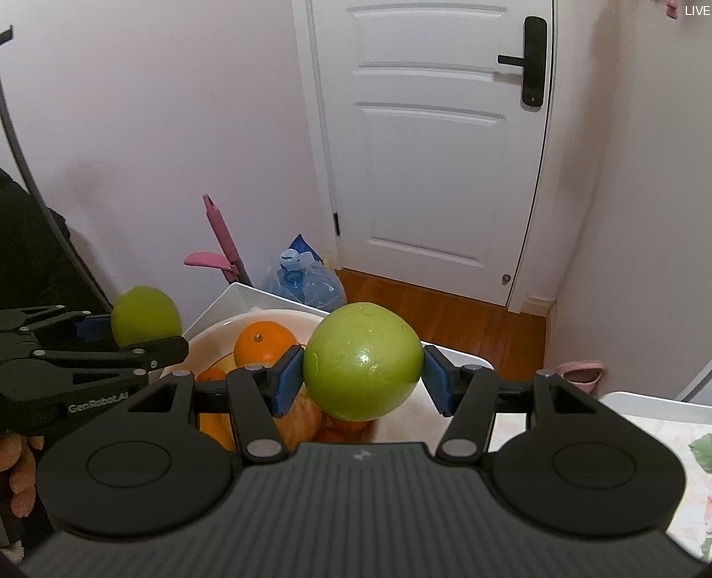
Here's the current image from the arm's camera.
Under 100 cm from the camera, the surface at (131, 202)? yes
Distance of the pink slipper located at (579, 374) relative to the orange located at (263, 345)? 60.9 cm
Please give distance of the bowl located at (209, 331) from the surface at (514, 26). 101.3 cm
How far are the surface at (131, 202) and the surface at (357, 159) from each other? 80.5 cm
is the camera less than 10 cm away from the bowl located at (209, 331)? no
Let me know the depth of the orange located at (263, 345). 26.1 cm
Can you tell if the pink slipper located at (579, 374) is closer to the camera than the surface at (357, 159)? yes
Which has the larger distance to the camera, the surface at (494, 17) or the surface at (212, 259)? the surface at (494, 17)
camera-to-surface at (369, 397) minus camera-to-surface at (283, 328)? -16.5 cm
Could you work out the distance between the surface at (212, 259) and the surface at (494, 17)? 94.9 cm
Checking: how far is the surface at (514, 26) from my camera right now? 65.3 cm
